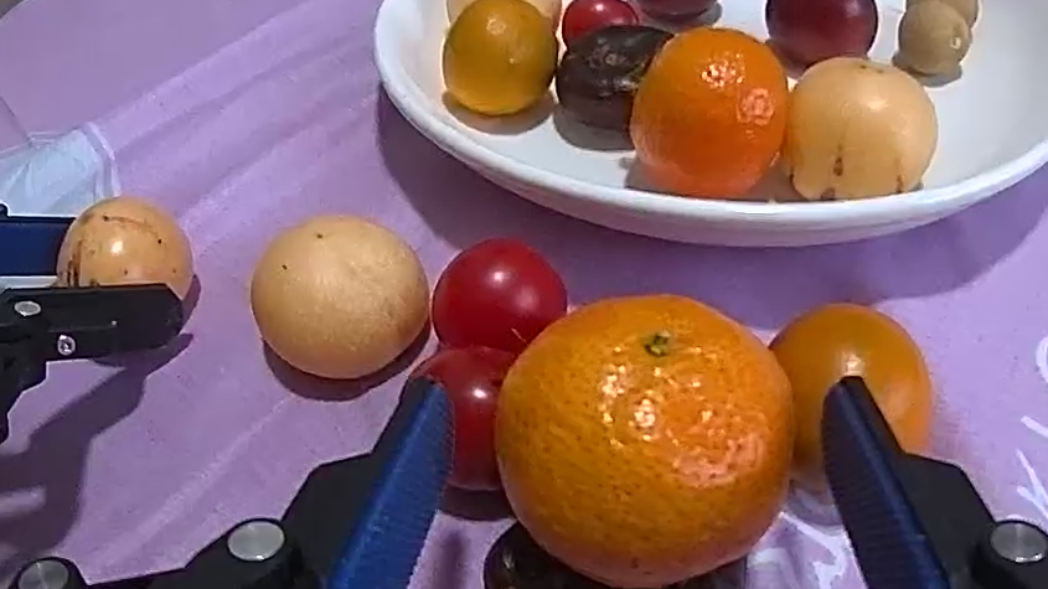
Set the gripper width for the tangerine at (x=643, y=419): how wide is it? Approximately 1.7 in
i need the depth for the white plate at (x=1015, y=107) Approximately 9.2 in
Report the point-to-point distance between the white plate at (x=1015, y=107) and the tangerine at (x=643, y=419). Approximately 7.6 in
